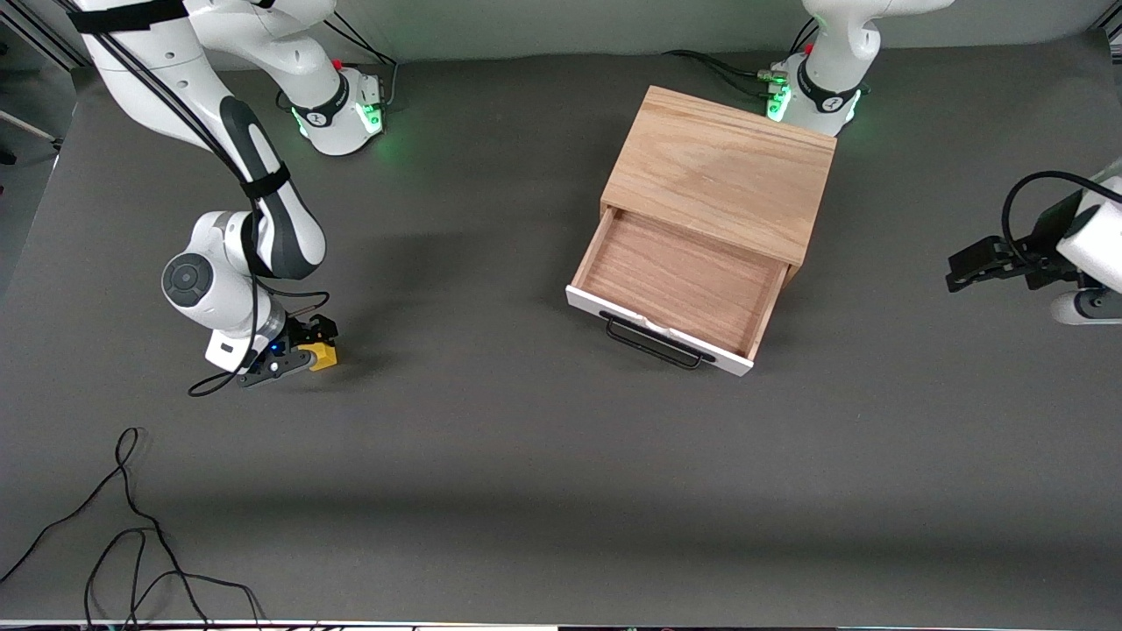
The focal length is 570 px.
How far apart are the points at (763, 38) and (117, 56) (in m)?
1.221
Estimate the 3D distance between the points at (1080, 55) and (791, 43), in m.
0.632
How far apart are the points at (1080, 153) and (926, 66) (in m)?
0.357
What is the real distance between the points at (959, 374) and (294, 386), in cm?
122.7
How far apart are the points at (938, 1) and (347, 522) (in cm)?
130.2
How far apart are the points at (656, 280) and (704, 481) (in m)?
0.361
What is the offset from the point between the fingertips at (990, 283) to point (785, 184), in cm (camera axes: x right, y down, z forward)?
-11.4, -18.2, 30.1
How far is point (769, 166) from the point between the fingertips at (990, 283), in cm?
40.5
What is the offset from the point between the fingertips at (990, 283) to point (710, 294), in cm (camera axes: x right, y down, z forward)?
-23.0, -0.1, 33.7
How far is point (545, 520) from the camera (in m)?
0.986
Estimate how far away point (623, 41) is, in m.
1.315
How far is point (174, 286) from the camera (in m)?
0.730
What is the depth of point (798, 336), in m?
1.077
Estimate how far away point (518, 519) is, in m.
0.987
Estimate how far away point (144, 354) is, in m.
1.121
